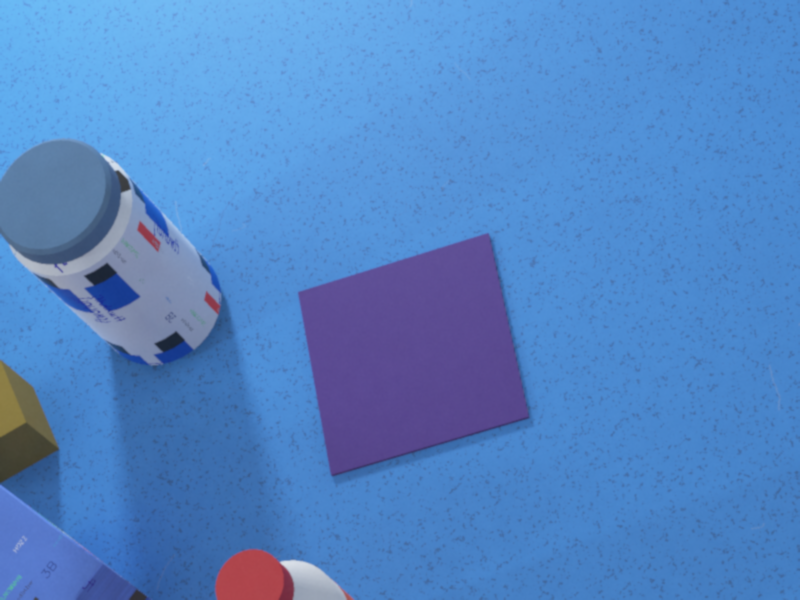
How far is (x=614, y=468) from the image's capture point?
48.09 inches

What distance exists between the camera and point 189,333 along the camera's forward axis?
129.5cm

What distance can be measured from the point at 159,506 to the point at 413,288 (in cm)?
16.2

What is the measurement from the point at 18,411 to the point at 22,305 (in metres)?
0.087

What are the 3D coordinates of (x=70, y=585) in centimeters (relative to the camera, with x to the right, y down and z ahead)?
(-14.8, 12.9, 119.7)

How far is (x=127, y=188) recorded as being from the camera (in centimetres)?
121.9

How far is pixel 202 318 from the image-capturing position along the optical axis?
1.298 metres

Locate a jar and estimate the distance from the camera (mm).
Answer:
[107, 251], 1209 mm

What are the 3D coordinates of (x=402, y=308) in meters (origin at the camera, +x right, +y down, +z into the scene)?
(0.001, 0.004, 1.285)

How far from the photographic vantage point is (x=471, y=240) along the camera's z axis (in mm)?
1288

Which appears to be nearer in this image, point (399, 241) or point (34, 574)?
point (34, 574)

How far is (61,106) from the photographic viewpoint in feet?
4.582

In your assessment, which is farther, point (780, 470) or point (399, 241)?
point (399, 241)

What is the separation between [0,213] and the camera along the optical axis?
1212 mm

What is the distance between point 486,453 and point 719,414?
11.1cm

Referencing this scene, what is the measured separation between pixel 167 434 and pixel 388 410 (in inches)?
4.51

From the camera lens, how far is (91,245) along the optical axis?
1.202 m
